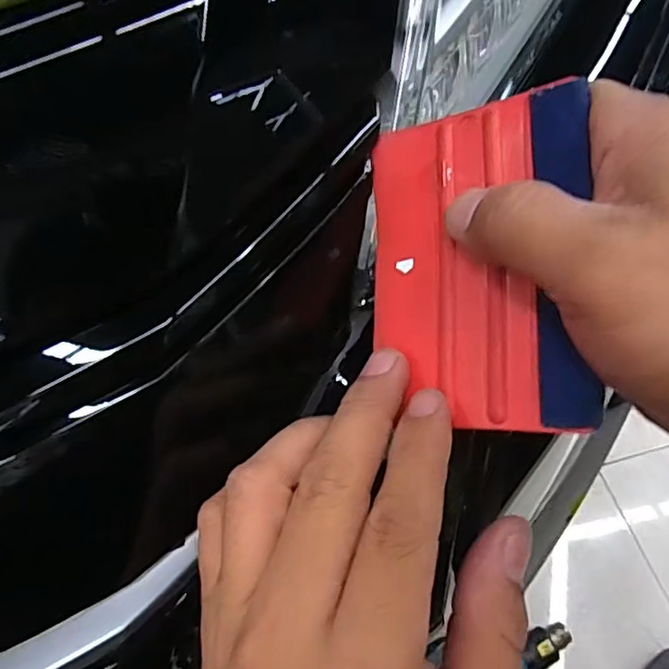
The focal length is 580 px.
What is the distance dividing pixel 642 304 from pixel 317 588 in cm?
10.3

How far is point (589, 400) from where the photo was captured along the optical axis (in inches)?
6.25

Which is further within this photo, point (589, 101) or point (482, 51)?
point (482, 51)

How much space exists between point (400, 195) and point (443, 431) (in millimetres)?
82

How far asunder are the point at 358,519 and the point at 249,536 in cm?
3.1

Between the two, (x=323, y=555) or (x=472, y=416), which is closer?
(x=323, y=555)

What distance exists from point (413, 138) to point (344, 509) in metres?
0.122

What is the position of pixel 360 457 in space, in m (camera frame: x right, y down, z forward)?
(0.007, 0.035, 0.164)

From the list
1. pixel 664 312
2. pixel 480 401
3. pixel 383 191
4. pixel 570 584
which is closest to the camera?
pixel 664 312

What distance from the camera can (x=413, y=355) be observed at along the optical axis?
0.625ft

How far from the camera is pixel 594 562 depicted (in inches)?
37.16

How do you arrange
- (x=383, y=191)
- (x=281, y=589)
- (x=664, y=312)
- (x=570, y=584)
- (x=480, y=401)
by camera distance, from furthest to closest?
1. (x=570, y=584)
2. (x=383, y=191)
3. (x=480, y=401)
4. (x=281, y=589)
5. (x=664, y=312)

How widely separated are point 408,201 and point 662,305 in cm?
9.3

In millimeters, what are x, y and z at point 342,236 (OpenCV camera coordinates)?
(3, -37, 219)

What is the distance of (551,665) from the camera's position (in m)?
0.896

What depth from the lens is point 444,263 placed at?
187 millimetres

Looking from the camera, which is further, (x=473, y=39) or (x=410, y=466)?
(x=473, y=39)

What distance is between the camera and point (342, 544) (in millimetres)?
152

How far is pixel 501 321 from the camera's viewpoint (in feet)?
0.575

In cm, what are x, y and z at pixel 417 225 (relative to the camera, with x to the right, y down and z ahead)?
(2.8, -3.7, 19.5)

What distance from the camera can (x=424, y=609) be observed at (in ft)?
0.472

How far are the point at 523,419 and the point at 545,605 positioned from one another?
35.98 inches

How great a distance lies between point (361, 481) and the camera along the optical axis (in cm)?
16.1
